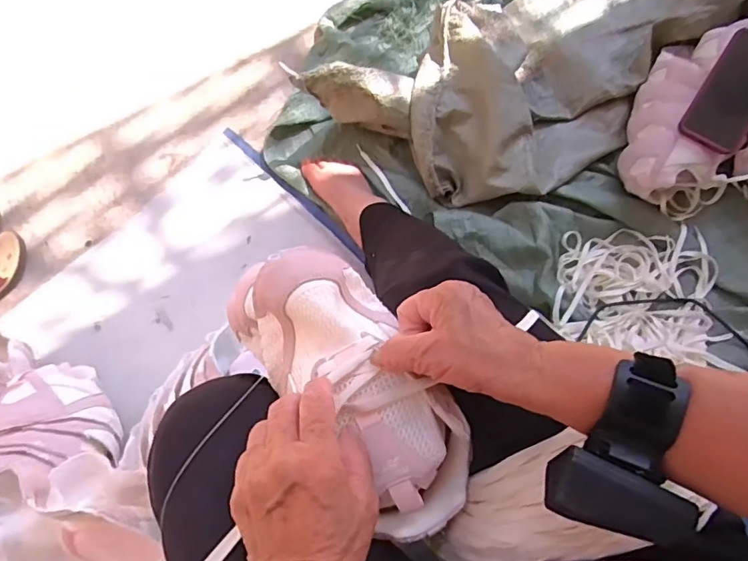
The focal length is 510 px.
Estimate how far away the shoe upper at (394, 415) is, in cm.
36.5
